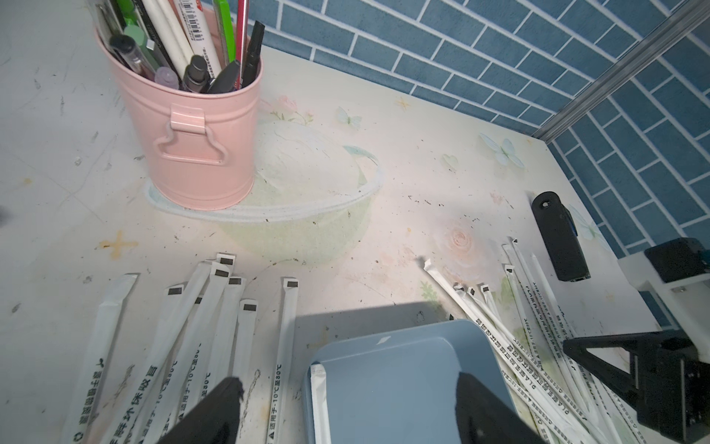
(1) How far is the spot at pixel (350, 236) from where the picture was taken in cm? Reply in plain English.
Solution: It's 28.9 centimeters away.
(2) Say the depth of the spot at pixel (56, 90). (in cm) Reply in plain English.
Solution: The depth is 23.7 centimeters.
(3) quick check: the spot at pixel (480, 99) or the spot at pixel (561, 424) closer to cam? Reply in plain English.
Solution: The spot at pixel (561, 424) is closest.
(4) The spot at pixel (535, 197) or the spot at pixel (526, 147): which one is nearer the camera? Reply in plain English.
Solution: The spot at pixel (535, 197), I think.
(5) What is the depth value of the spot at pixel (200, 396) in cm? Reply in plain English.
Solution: It's about 17.6 centimeters away.
